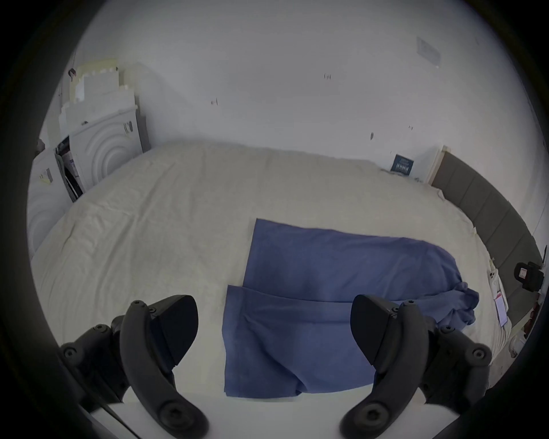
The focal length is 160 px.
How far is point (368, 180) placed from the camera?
640mm

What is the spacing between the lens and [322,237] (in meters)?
0.357

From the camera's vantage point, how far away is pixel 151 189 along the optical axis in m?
0.449

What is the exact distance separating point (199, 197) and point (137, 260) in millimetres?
243

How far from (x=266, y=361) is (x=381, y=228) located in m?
0.425

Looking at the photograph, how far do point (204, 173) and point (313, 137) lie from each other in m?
0.676

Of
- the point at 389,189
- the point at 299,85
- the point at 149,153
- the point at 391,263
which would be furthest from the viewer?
the point at 149,153

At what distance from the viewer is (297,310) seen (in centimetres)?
23.4

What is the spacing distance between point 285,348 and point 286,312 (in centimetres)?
5.9

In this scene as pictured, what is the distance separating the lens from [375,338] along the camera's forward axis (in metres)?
0.057

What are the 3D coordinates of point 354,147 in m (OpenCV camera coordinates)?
(0.495, -0.457, 0.869)

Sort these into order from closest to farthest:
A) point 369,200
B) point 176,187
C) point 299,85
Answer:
point 176,187 < point 369,200 < point 299,85

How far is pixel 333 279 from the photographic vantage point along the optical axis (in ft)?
0.917

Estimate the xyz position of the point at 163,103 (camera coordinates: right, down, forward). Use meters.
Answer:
(-0.780, -0.818, 0.764)

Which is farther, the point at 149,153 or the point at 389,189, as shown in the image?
the point at 149,153

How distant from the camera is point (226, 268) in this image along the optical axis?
0.917 ft

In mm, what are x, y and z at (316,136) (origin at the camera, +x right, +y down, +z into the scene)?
(245, -501, 868)

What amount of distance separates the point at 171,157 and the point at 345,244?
0.848 m

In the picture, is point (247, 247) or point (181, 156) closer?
point (247, 247)

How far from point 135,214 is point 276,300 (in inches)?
17.30

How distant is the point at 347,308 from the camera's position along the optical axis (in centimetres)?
23.8

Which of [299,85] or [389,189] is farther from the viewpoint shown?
[299,85]

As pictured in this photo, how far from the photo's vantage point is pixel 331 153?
3.019 feet
